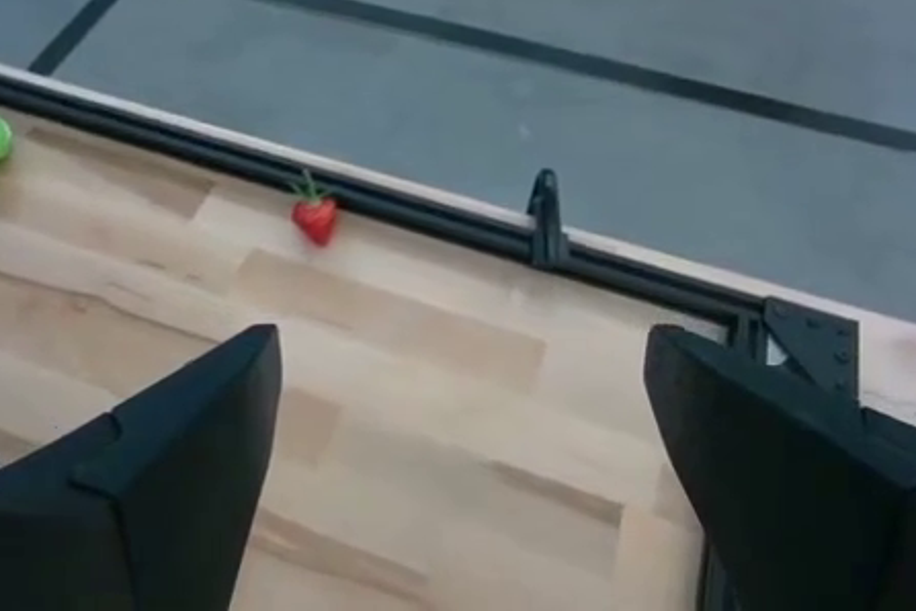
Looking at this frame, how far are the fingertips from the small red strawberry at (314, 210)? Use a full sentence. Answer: The distance from the fingertips to the small red strawberry at (314, 210) is 38.2 centimetres.
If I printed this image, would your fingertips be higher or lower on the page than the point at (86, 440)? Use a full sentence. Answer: In the image, the fingertips appear higher than the point at (86, 440).
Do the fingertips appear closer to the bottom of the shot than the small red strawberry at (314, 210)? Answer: Yes.
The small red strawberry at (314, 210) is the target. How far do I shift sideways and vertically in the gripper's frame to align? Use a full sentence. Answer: To line the gripper up with the small red strawberry at (314, 210) in its own frame, it should move 8.8 centimetres to the left and 9.1 centimetres down.
